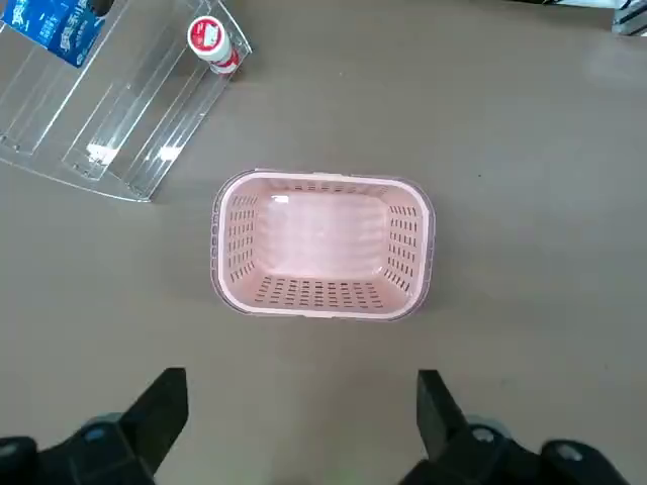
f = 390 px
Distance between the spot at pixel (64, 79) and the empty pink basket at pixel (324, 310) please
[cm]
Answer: 46.1cm
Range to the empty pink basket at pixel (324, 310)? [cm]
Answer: 55.4cm
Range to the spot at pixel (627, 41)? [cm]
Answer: 67.6cm
